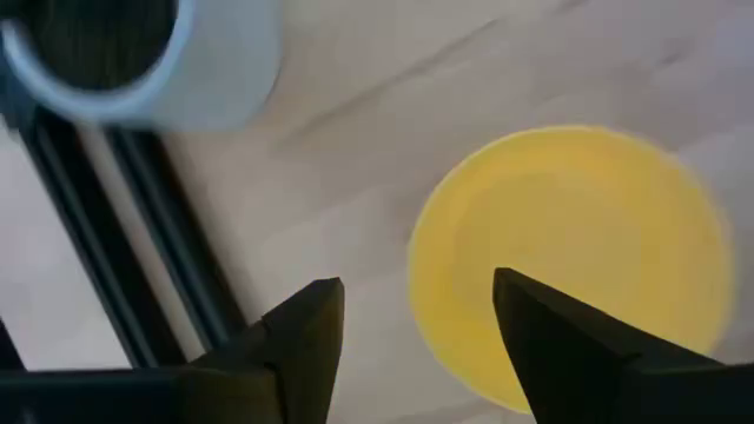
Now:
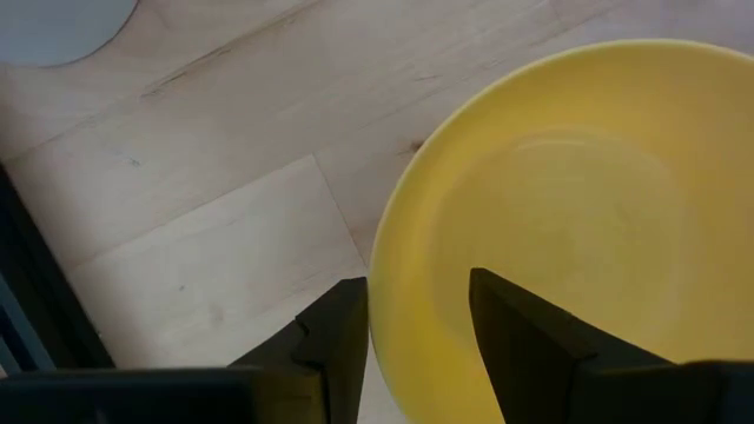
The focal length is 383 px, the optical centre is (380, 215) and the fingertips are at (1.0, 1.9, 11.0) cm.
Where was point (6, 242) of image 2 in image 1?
[186, 237]
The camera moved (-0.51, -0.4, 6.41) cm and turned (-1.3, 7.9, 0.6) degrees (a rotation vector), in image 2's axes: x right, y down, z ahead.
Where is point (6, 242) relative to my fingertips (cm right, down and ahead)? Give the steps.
In image 1: (186, 237)
Lens distortion: small
Corrected for the turn = (186, 237) rotated by (1.3, -7.9, -0.6) degrees = (115, 232)
Shift in x = 115 - 6 = 109 px
Pixels from centre = 115 - 380 = -265 px
Depth = (focal length * move right - pixels from centre * move ahead) / shift = (383 * (-0.51) - (-265) * 6.41) / 109 = (-195.33 - (-1698.65)) / 109 = 1503.32 / 109 = 13.8 cm
Right of the camera = (x - centre x) * depth / focal length = (6 - 380) * 13.8 / 383 = -13.5 cm
Down from the camera = (y - centre y) * depth / focal length = (242 - 215) * 13.8 / 383 = 1.0 cm
From the fingertips = (right, down, depth) - fingertips = (-13.5, 1.0, 13.8) - (1.0, 1.9, 11.0) = (-14.5, -0.9, 2.8) cm
Between the fingers? no
